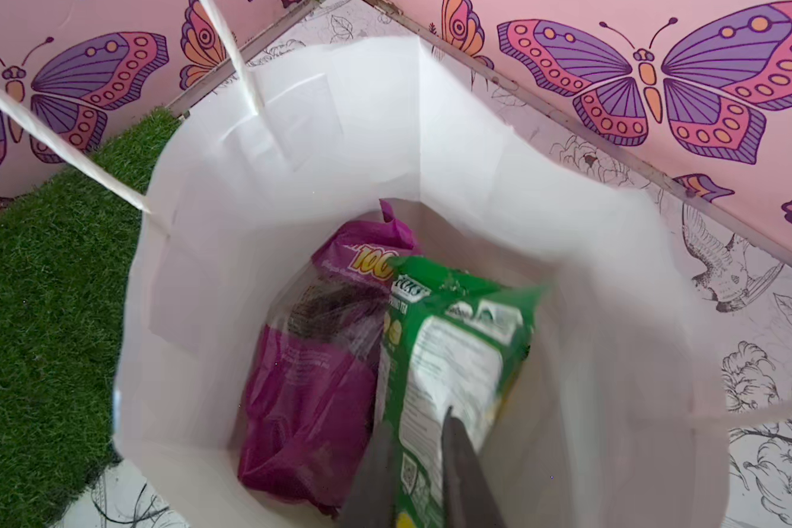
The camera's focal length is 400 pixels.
To center the gripper on the purple pouch at pixel x=309, y=391, go left or right? Left.
If we only count the gripper's forward direction, how far is the purple pouch at pixel x=309, y=391 from the fingertips? (Unit: cm) Round it. 10 cm.
